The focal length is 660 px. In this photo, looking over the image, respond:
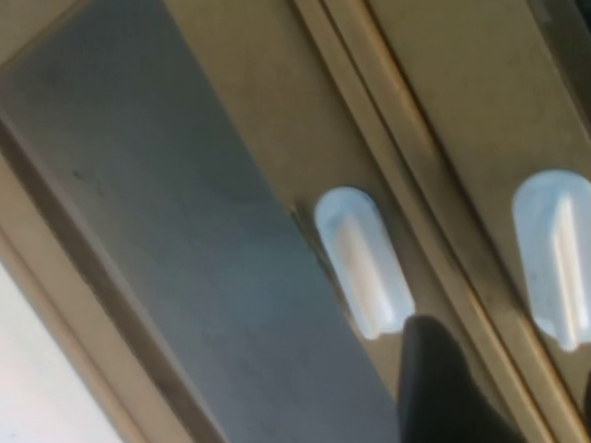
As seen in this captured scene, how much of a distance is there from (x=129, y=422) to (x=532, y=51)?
0.18m

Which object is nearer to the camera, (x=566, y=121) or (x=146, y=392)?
(x=566, y=121)

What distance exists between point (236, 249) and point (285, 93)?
1.96 inches

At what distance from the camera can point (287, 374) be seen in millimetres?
192

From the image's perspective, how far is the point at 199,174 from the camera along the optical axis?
17.3 centimetres

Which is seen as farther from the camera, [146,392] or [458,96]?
[146,392]

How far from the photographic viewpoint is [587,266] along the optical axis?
0.13m

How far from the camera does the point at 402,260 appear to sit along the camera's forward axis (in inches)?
6.15

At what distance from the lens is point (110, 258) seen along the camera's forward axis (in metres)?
0.20

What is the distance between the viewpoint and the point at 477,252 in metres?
0.15

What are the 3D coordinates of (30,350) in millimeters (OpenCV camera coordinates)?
(-92, 45, 227)

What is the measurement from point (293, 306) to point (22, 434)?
107 mm

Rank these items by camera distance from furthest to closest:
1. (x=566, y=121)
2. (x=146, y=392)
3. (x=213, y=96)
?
1. (x=146, y=392)
2. (x=213, y=96)
3. (x=566, y=121)

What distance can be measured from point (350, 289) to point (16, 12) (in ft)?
0.37

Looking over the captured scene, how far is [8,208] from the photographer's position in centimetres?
21.2

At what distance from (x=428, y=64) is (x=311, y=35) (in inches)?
0.99

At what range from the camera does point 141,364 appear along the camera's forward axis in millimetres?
217

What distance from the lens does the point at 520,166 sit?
0.14 metres

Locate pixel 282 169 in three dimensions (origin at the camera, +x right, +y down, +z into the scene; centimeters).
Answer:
(-0.3, -1.2, 15.7)

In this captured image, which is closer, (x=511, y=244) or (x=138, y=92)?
(x=511, y=244)

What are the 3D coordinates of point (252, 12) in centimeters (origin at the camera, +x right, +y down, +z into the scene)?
(-0.9, -4.5, 14.3)

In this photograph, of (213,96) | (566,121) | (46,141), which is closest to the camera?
(566,121)

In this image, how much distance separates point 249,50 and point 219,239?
2.18 inches
